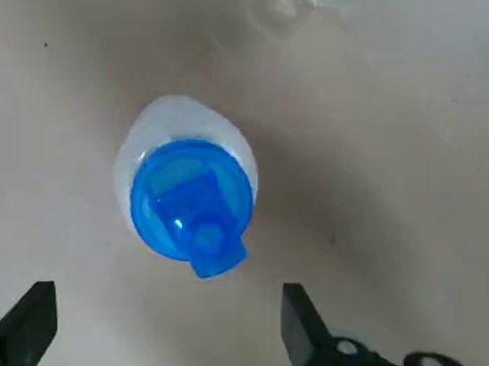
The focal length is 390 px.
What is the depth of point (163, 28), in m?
0.40
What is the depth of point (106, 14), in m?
0.39
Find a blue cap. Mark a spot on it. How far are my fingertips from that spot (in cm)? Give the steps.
Where the fingertips would meet: at (171, 289), depth ≈ 15.6 cm
Blue cap: at (191, 193), depth ≈ 18.1 cm
Ahead = object depth - fingertip depth = 18.1 - 15.6 = 2.5 cm
Right of the fingertips ≈ 0.8 cm
Down from the fingertips ≈ -3.7 cm
Straight-line distance = sqrt(ahead^2 + right^2 + down^2) = sqrt(2.5^2 + 0.8^2 + (-3.7)^2) = 4.5 cm
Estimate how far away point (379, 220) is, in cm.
46.9
